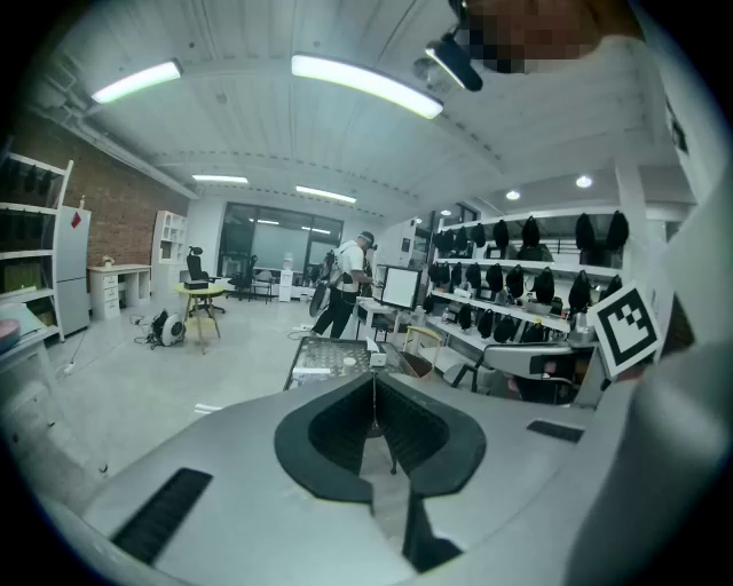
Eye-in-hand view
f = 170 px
(1) Along the viewing direction, how far away is the spot at pixel 313,235? Give it in meters.
Solution: 4.75 metres.
(2) Estimate how far from the lens the person seen at 343,285 is. Give it in meters.
Solution: 2.00 metres.
(3) Based on this photo, what's the distance between the person seen at 343,285 and the spot at pixel 346,349? Give it in meters.
Solution: 1.08 metres.
(4) depth of the spot at pixel 346,349
Give it in meters.
Solution: 1.02 metres.
(5) Depth to the spot at pixel 391,300, please. Give it in meters.
Solution: 1.88 metres.
